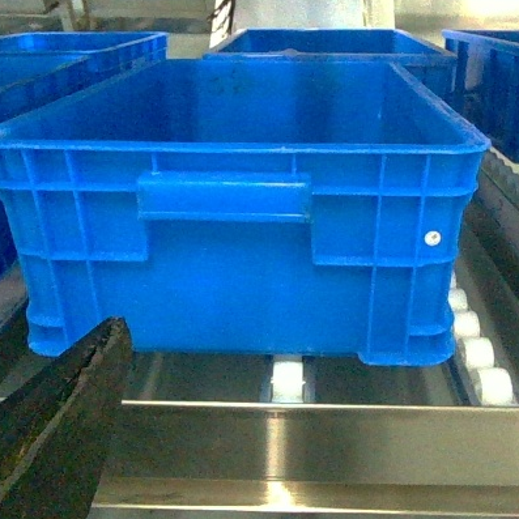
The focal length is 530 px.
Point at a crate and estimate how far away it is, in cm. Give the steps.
Position in the image: (237, 207)
Edge pixels: (4, 203), (461, 215)
Size in pixels = √((461 − 4)² + (215 − 203)²) = 457 px
Actual size ≈ 28.9 cm
Depth = focal length × actual size / size in pixels = 530 × 28.9 / 457 = 33.5 cm
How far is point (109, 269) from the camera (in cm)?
35.1
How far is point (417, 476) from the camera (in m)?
0.34
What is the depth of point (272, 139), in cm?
75.1
